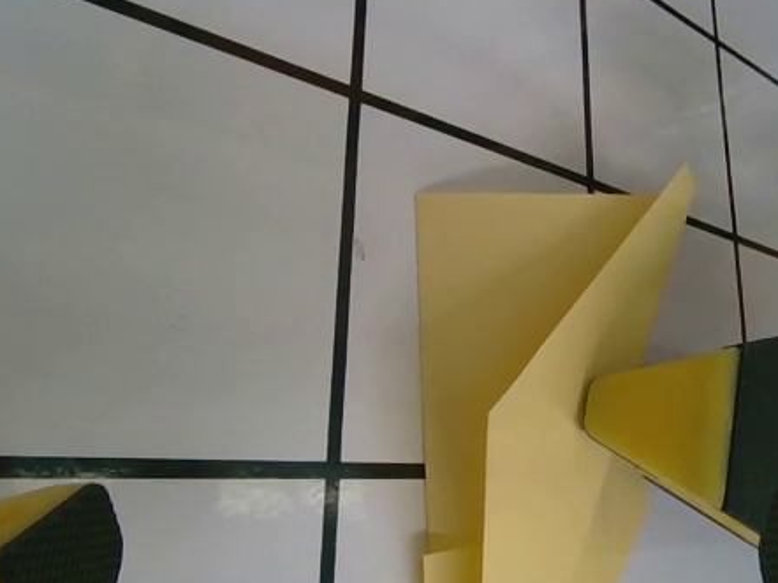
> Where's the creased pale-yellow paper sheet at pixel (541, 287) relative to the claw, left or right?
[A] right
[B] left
A
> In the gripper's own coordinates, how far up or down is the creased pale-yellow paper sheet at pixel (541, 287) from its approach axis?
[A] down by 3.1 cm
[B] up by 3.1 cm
A
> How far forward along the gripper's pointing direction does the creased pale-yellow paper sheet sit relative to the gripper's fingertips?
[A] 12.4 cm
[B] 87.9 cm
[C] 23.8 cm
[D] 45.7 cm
A
